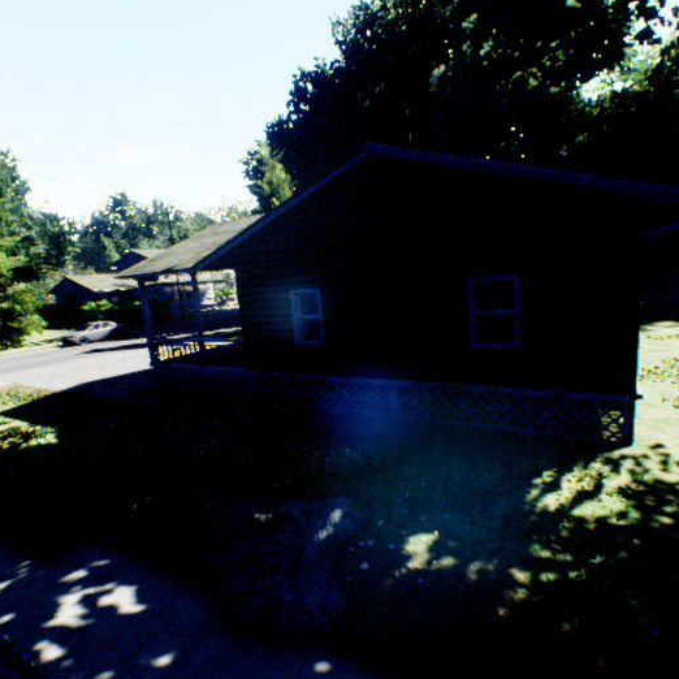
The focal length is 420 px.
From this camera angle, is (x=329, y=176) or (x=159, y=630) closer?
(x=159, y=630)

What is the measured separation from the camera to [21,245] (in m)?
43.5

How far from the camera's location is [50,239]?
51.1m

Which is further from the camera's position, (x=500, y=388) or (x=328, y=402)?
(x=328, y=402)

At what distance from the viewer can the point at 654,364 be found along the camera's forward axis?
14523 millimetres

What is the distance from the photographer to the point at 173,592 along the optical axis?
658cm

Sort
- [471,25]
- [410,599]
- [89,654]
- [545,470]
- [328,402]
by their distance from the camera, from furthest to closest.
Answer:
[471,25] > [328,402] > [545,470] > [89,654] > [410,599]

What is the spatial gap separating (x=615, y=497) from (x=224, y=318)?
147ft

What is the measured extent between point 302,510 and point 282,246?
766cm

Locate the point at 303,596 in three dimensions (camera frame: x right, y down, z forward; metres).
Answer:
(-0.48, 3.40, 5.39)

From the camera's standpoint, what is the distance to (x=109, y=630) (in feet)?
19.4

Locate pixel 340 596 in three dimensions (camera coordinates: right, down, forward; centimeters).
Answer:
(0, 346, 552)

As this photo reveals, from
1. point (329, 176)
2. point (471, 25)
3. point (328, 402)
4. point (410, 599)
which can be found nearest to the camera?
point (410, 599)

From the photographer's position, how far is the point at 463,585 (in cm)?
509

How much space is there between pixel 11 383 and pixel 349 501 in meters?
20.3

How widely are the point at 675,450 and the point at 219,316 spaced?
47355 millimetres

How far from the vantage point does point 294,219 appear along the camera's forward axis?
1154cm

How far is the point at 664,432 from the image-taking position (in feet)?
29.9

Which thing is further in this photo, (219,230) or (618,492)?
(219,230)

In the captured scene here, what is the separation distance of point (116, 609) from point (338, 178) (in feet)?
32.8

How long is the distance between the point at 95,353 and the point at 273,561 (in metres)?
26.9

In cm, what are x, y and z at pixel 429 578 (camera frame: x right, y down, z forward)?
(114, 304, 525)

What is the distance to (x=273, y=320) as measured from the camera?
1252 cm
